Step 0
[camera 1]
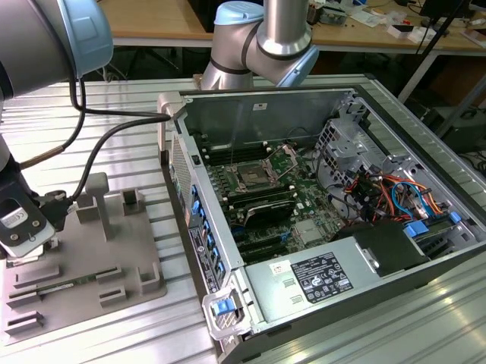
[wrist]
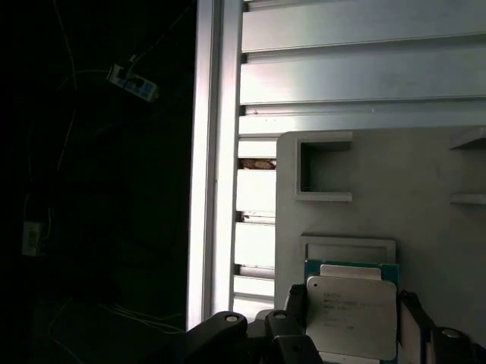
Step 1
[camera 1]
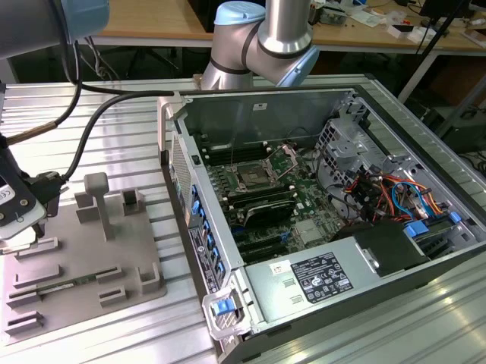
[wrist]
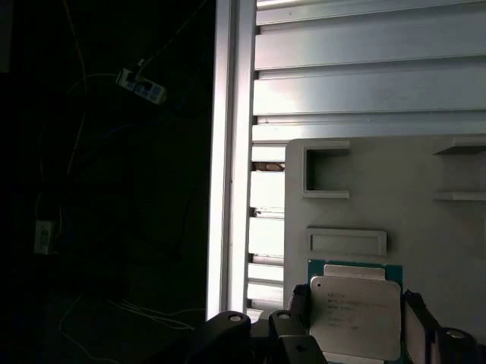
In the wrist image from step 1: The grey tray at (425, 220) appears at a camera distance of twenty-one centimetres.
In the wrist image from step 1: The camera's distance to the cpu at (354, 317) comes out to fourteen centimetres.
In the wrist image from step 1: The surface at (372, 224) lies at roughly twenty-two centimetres from the camera.
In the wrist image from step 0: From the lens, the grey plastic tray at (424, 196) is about eighteen centimetres away.
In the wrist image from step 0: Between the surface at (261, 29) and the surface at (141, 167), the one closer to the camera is the surface at (261, 29).
